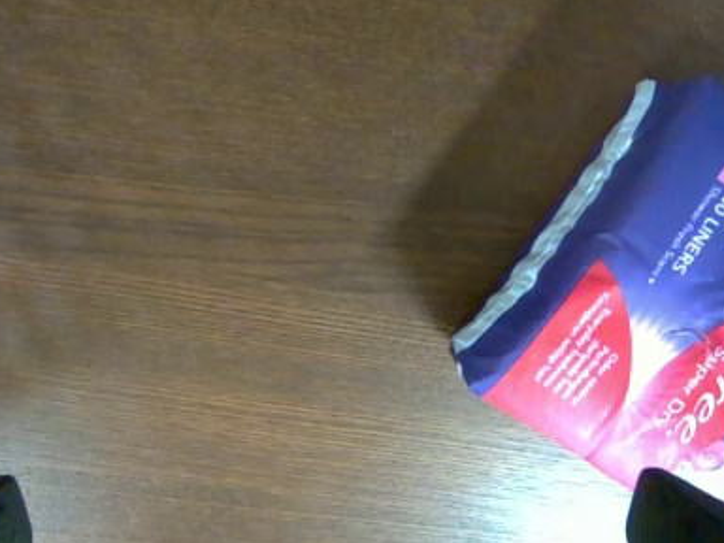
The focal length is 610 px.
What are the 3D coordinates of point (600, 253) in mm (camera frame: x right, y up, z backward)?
(81, 6, -213)

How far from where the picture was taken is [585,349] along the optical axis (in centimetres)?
21.4

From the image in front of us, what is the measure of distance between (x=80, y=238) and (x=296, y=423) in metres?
0.12

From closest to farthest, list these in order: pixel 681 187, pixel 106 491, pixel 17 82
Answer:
pixel 681 187, pixel 17 82, pixel 106 491

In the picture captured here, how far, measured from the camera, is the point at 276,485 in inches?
10.97

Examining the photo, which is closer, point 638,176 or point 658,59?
point 638,176

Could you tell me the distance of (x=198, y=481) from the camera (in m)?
0.28

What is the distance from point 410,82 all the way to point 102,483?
0.22m

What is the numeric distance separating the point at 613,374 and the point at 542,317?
3.2cm

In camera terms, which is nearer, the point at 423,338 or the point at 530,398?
the point at 530,398

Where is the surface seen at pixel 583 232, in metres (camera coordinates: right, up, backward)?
(0.079, 0.014, -0.223)

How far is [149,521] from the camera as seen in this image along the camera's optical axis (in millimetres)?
278

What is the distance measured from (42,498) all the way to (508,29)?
28.8cm

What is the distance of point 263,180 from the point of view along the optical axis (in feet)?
0.82

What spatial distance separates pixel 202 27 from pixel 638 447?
227mm

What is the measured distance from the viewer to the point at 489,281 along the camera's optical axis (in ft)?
0.87

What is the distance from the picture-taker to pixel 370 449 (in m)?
0.28

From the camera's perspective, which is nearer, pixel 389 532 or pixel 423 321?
pixel 423 321

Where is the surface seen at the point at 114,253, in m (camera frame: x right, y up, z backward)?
(-0.104, 0.007, -0.252)

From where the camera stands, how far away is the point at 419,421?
0.908ft

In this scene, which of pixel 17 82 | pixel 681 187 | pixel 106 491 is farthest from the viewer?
pixel 106 491

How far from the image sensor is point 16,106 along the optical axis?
0.779 ft

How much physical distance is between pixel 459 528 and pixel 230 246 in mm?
171
